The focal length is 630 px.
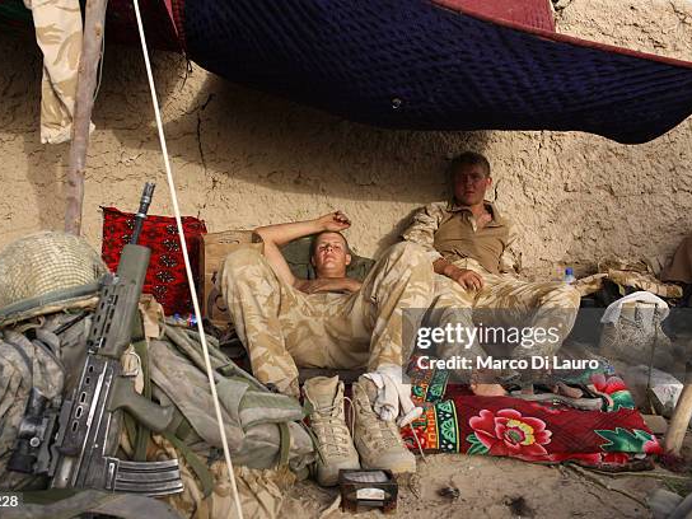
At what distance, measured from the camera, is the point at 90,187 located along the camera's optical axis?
11.0ft

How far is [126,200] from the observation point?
3422 millimetres

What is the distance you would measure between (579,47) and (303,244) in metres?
1.63

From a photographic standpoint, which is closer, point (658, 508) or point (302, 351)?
point (658, 508)

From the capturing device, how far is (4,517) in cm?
126

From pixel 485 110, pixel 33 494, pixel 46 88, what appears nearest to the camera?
pixel 33 494

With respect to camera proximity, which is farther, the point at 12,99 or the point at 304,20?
the point at 12,99

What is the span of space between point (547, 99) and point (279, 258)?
57.4 inches

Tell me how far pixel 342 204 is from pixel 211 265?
3.29 feet

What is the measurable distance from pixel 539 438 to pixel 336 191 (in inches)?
77.0

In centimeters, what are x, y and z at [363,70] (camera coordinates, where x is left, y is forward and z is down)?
(-7, 268, -80)

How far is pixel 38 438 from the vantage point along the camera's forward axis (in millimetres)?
1395

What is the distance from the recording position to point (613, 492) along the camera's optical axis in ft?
7.10

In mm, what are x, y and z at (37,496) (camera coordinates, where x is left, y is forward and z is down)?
(655, 1330, 504)

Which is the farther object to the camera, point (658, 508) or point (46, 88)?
point (46, 88)

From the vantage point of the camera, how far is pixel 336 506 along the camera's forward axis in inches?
75.5

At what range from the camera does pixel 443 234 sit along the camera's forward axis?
12.2 ft

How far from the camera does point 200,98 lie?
11.6 ft

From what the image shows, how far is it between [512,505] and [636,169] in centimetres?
283

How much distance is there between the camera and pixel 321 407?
227 cm

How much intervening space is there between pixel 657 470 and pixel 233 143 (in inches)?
103

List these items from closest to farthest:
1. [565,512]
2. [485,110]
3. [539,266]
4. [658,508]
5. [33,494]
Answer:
1. [33,494]
2. [658,508]
3. [565,512]
4. [485,110]
5. [539,266]

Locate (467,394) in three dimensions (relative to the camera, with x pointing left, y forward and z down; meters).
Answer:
(-0.52, 2.75, 0.59)
